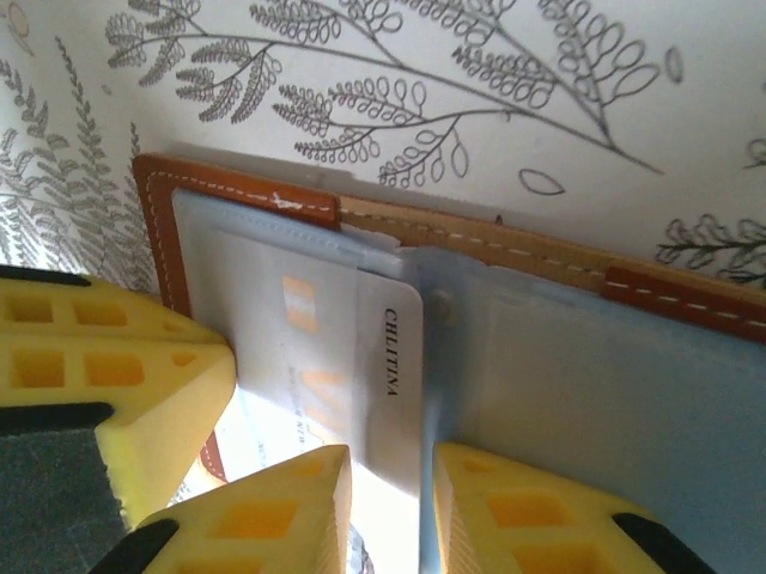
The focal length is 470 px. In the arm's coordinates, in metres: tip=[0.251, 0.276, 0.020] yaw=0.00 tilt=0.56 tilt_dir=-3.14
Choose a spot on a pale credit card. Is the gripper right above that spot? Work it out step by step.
Pale credit card: pixel (347, 347)
Where the gripper would land: (396, 459)
Gap right in the image ~ -0.011 m
Gap up in the image ~ 0.024 m
Image right, in the arm's axes = (cos(yaw), sin(yaw)) = (cos(0.00), sin(0.00)) = (1.000, 0.000)
Image up, in the arm's axes = (-sin(yaw), cos(yaw)) = (0.000, 1.000)
Move = gap right * image right + gap up * image up = -0.011 * (1.000, 0.000) + 0.024 * (0.000, 1.000) = (-0.011, 0.024) m
Goal = tip + move = (0.251, 0.276) + (-0.011, 0.024) = (0.240, 0.300) m
Distance to move = sqrt((-0.011)**2 + 0.024**2) = 0.026 m
Lined up (within 0.02 m)? 0.026 >= 0.02, so no
